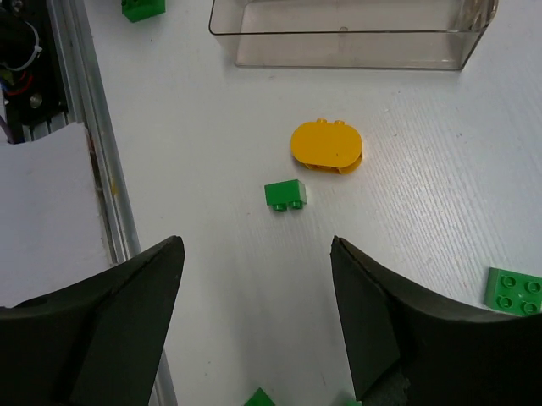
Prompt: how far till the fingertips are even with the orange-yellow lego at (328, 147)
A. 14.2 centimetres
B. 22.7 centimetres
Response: A. 14.2 centimetres

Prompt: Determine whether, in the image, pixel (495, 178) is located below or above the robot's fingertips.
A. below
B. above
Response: B. above

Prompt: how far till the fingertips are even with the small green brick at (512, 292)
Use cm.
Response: 2.8 centimetres

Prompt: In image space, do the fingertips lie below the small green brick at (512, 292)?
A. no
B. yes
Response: A. no

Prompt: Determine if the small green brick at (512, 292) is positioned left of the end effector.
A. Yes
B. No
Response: B. No

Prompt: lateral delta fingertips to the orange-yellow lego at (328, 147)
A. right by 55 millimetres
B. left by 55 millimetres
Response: A. right by 55 millimetres

